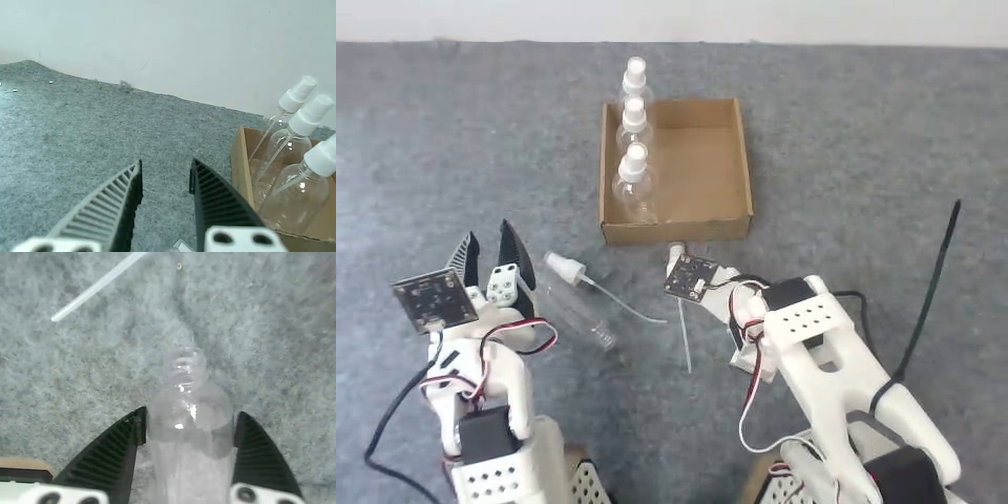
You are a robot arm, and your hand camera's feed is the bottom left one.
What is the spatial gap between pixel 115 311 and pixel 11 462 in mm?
121

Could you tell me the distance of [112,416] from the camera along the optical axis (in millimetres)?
138

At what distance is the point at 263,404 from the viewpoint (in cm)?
13.5

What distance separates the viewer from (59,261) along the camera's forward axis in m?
0.105

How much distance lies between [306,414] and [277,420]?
1.7 centimetres

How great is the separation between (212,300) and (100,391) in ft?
0.247

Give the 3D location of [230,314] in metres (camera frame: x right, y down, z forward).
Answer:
(0.028, -0.031, 0.115)

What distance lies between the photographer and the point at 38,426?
0.460ft

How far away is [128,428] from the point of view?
11.6 centimetres

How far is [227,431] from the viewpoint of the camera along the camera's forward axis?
0.411ft

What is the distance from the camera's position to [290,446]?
0.148 m

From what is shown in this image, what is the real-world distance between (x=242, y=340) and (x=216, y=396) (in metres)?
0.031

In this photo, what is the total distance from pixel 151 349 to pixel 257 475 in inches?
2.92

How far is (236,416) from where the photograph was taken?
0.129 m

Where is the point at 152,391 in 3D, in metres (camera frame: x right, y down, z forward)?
(-0.011, 0.007, 0.127)

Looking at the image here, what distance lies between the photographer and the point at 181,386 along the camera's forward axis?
11.9 cm

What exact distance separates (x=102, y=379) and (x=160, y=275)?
0.061 meters

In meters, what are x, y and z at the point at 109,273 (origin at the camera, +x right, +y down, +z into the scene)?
(-0.028, -0.047, 0.107)
